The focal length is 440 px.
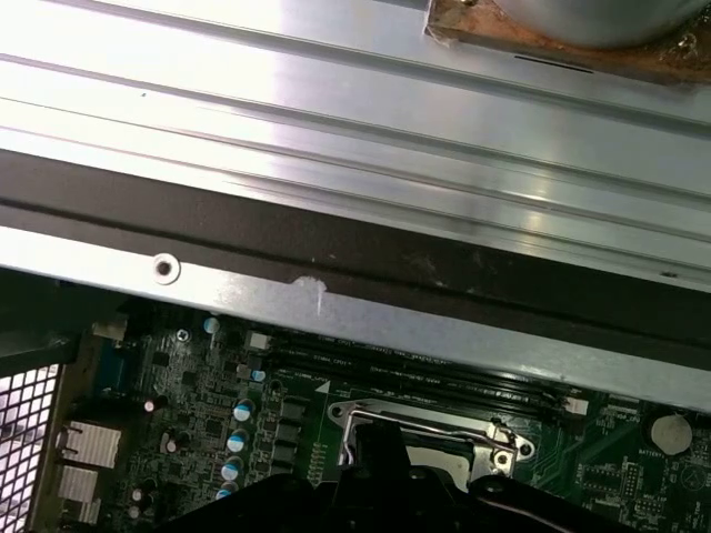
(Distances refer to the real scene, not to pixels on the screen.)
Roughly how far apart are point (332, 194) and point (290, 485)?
176mm

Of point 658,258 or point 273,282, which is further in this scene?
point 658,258

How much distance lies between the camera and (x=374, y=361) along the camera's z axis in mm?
215

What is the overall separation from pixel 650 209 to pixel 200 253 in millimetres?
268

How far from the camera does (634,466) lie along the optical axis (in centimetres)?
21.5

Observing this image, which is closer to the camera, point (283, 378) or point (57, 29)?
point (283, 378)

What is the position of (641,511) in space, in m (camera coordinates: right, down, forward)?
(0.142, 0.118, 0.214)

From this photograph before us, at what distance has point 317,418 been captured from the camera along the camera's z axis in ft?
0.707

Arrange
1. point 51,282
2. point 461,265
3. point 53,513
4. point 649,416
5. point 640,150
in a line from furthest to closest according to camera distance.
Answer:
point 640,150 → point 649,416 → point 53,513 → point 51,282 → point 461,265

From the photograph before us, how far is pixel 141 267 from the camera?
6.9cm

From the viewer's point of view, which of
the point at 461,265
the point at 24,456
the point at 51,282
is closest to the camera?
the point at 461,265

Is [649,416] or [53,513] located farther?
[649,416]

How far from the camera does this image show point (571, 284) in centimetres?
6.7

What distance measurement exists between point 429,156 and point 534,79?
0.236ft

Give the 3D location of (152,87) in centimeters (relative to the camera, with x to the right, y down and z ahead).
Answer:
(-11.2, -10.3, 24.5)

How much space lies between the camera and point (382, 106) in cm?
24.6

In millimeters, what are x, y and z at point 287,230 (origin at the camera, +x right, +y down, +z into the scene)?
(-10, -6, 68)

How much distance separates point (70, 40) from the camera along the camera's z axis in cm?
24.5

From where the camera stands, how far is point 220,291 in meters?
0.069

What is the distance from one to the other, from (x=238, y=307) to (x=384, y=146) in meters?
0.199

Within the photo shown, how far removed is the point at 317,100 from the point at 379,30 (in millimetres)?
52

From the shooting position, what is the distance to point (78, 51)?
24.4cm
